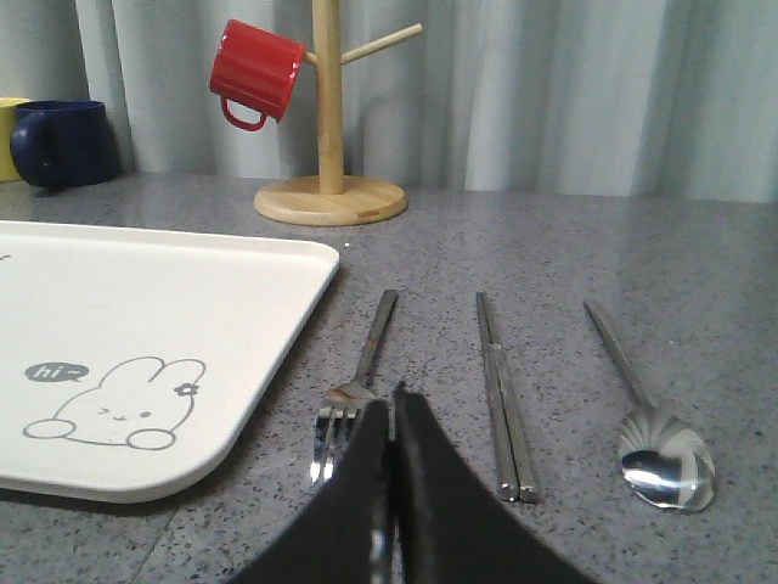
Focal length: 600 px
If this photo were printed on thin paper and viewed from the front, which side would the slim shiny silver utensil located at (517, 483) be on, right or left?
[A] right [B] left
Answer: A
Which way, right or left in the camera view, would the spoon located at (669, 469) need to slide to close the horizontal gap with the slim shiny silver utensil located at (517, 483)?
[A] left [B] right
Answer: A
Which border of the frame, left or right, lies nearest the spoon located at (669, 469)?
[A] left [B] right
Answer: B
